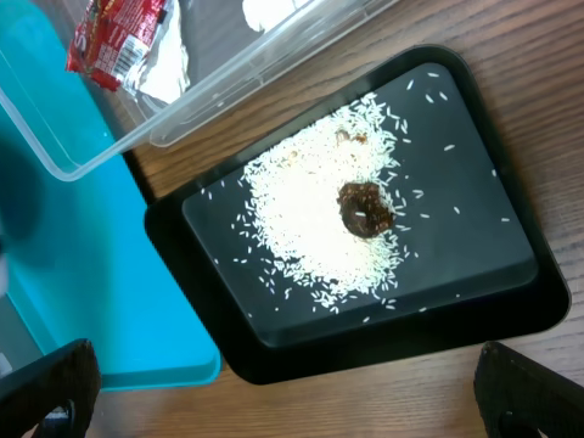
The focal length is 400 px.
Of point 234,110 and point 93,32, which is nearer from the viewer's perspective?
point 93,32

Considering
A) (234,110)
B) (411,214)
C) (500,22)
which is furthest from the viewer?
(234,110)

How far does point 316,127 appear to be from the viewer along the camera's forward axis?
28.5 centimetres

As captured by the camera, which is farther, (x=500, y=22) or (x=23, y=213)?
(x=23, y=213)

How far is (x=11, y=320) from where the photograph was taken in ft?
1.68

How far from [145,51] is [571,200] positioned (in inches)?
12.05

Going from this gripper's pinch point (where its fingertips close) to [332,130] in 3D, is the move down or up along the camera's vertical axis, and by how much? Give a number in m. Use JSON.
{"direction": "up", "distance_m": 0.097}

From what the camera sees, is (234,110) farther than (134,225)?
No

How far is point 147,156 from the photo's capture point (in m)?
0.36

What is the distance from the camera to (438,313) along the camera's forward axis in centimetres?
30.2

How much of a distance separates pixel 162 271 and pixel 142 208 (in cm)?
6.9

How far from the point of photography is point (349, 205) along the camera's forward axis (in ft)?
0.92

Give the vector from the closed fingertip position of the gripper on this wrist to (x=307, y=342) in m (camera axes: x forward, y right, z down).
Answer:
(0.268, 0.016, 0.079)

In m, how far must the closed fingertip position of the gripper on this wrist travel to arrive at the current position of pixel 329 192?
0.21

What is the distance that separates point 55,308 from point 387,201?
1.482 feet

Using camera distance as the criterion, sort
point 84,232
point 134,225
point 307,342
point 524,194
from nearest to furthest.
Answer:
point 524,194, point 307,342, point 134,225, point 84,232

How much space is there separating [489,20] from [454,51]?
24mm

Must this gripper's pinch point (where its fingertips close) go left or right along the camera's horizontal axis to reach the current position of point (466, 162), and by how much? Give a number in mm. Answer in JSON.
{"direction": "right", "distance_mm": 116}

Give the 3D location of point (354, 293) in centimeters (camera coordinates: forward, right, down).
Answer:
(32.7, 5.2, 6.2)

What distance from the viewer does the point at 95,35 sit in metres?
0.26

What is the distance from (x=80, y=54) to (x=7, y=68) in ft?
0.64

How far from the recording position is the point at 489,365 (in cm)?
9.0

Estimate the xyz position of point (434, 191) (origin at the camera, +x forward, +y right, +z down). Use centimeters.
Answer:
(27.2, 9.8, -1.9)

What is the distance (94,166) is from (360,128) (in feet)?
0.58

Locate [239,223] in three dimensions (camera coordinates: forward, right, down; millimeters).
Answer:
(344, -46, 4)

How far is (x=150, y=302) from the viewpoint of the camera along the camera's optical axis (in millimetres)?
428

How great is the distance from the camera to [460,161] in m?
0.26
